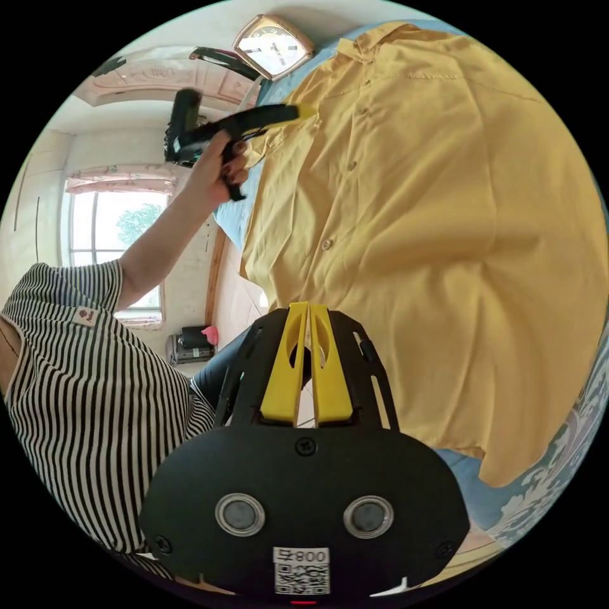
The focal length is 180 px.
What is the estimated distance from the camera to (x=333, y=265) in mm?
193

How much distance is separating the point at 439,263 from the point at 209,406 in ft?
1.380

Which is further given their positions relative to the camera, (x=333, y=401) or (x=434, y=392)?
(x=434, y=392)

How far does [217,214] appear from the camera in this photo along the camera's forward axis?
0.742 meters

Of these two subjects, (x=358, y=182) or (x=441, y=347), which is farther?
(x=358, y=182)

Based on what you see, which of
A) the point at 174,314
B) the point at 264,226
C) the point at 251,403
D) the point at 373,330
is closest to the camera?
the point at 251,403

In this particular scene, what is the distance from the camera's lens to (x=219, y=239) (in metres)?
2.505

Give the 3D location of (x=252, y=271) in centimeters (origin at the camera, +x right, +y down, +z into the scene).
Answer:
(-11.4, -7.8, 35.5)

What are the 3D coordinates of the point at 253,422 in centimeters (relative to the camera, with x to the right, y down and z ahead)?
(-1.9, 4.1, 5.5)

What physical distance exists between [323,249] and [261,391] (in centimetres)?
18.2

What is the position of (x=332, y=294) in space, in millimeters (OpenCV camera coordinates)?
(28, -16, 196)

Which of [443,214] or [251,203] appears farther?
[251,203]

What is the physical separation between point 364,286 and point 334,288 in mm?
36

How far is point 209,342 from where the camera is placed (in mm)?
2763

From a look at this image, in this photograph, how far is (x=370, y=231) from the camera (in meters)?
0.159

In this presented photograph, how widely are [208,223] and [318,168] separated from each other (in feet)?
9.011

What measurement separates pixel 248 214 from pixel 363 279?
41.2 cm

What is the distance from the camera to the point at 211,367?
32.7 centimetres

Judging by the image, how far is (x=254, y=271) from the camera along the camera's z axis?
347 mm

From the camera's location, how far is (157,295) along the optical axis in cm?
241.0

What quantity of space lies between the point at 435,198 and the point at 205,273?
318.5 cm

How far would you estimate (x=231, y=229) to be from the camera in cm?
54.4

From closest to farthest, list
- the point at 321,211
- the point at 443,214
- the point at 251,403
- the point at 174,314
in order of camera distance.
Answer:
the point at 251,403
the point at 443,214
the point at 321,211
the point at 174,314
